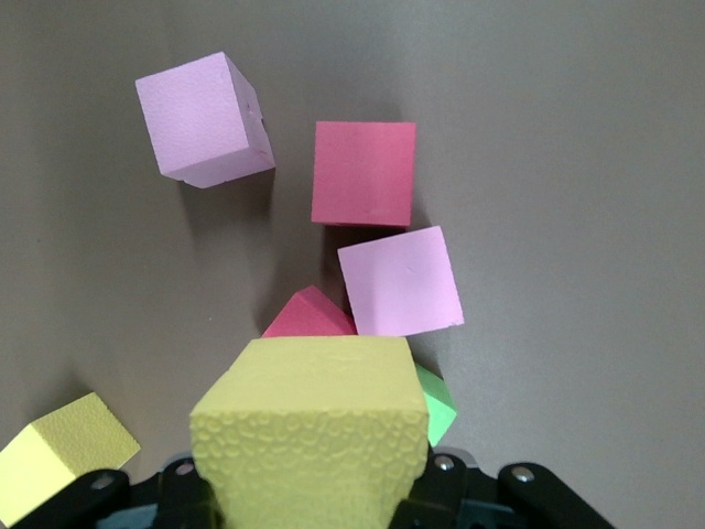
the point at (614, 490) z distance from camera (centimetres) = 30.3
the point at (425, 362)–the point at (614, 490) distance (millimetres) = 163
